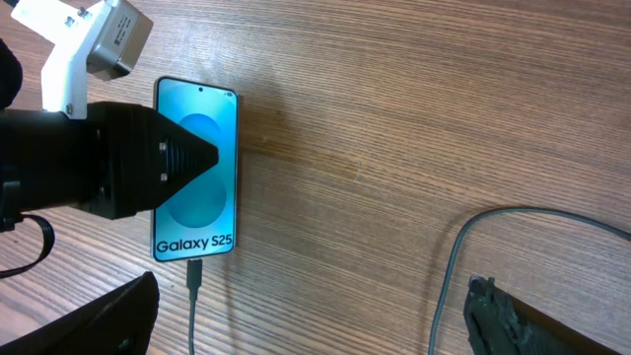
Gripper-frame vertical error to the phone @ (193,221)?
Down by 0.071 m.
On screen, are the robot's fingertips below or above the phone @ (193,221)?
Below.
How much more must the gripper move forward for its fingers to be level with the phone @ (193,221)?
0.150 m.
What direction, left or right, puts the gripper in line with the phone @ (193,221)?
Left.
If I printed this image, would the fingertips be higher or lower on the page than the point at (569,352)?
Higher.
